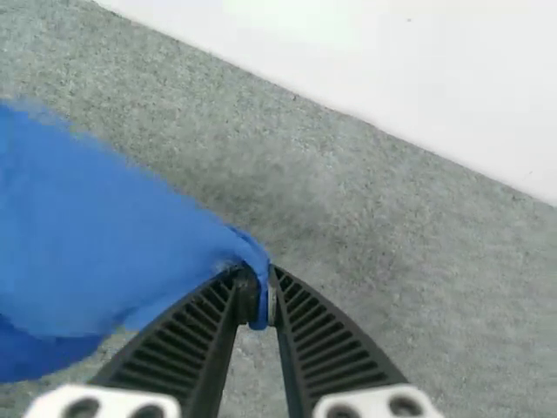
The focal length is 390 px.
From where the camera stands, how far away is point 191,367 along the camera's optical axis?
87 mm

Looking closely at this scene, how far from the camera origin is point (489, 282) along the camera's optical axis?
42.3 cm

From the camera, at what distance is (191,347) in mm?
93

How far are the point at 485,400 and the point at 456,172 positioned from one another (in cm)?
24.0

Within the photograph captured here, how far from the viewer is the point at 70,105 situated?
0.357 metres

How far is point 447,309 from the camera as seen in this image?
398mm

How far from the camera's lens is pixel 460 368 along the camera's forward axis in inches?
15.00

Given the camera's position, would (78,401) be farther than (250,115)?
No

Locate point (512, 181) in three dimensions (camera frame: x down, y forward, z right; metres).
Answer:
(-0.034, 0.479, 0.273)

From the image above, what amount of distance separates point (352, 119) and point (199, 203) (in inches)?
7.83

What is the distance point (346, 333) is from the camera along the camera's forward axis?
98mm

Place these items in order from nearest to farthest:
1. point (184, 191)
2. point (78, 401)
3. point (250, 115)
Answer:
point (78, 401), point (184, 191), point (250, 115)

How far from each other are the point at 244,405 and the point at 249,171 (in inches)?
8.14

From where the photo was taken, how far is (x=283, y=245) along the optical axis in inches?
14.63

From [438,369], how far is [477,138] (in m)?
0.249

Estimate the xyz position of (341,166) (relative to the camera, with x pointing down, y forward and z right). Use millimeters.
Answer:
(-46, 417, 58)

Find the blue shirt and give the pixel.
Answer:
(96, 252)

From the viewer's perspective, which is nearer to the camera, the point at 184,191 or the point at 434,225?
the point at 184,191
